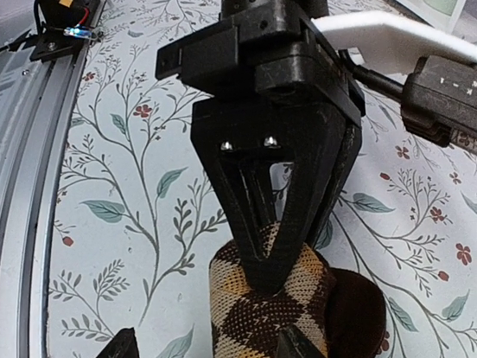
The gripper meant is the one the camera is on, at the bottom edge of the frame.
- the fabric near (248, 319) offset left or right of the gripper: 1.6 centimeters to the right
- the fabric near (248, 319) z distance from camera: 10.6 centimeters
